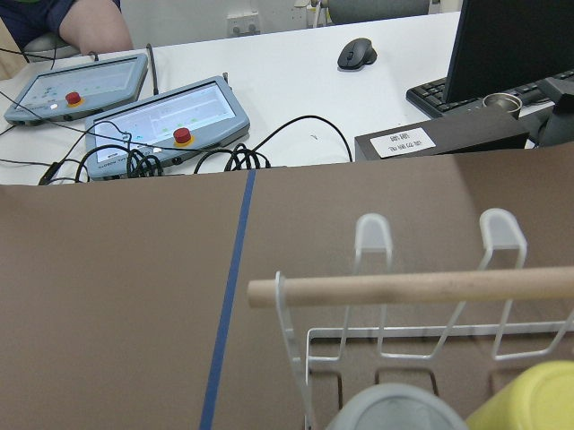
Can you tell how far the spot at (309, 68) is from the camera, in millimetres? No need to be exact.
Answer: 928 millimeters
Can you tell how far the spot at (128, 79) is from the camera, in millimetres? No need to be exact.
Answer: 945 millimeters
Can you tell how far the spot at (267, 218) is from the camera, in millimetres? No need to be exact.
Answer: 474 millimeters
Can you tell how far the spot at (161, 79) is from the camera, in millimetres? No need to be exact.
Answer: 994 millimeters
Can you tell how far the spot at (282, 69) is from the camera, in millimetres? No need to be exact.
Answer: 945 millimeters
